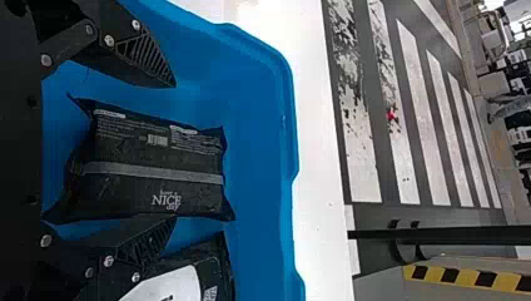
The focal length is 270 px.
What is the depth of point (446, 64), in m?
4.49
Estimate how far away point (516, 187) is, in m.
5.44
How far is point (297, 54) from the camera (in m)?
0.42
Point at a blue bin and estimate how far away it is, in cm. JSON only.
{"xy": [233, 92], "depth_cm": 27.6}
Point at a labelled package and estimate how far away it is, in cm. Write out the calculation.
Pixel: (144, 166)
Endpoints: (68, 161), (222, 158)
Size in the image = sqrt((222 - 68)**2 + (161 - 158)**2) = 154 px
Physical size ~ 11.1 cm
Depth = focal length * physical size / size in the image = 270 * 11.1 / 154 = 19.5 cm
